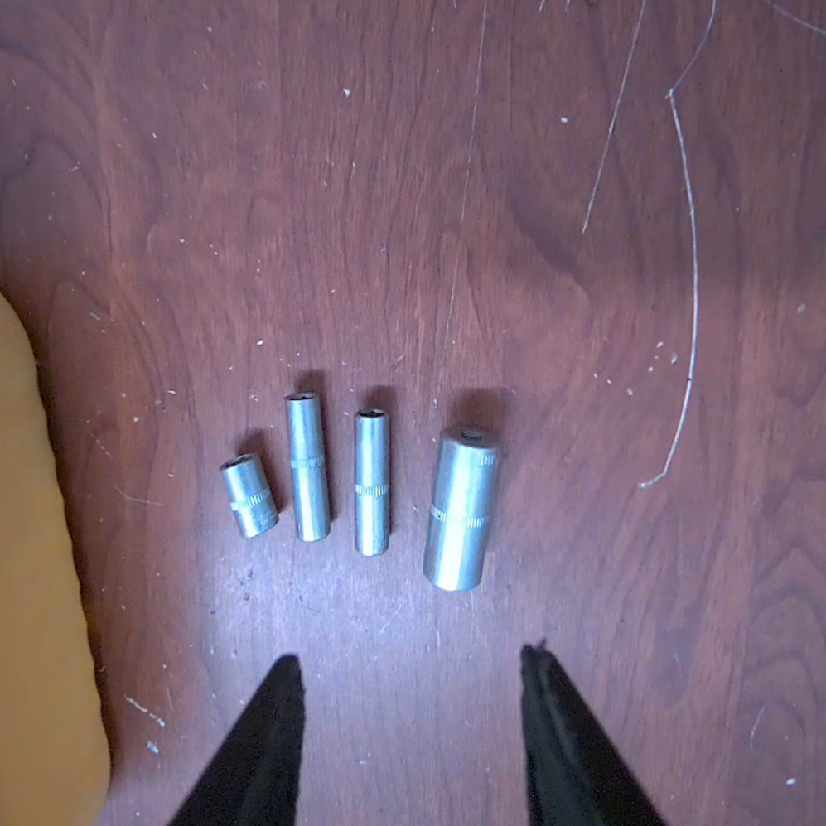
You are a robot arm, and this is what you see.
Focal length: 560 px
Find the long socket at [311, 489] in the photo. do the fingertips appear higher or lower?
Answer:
The fingertips are lower in the photo.
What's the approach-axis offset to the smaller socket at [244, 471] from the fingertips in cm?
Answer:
Still 9.0 centimetres.
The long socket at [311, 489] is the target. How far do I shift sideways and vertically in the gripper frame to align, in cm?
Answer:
The sideways and vertical offset from the gripper's axis to the long socket at [311, 489] is 3.9 centimetres to the left and 2.8 centimetres down.
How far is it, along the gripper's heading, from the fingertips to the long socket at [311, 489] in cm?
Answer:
Around 8.8 centimetres forward.
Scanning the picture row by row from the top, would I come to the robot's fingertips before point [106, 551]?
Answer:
No.
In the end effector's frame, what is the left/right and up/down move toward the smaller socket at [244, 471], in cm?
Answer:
Move the gripper 6.1 centimetres to the left and 2.3 centimetres down.
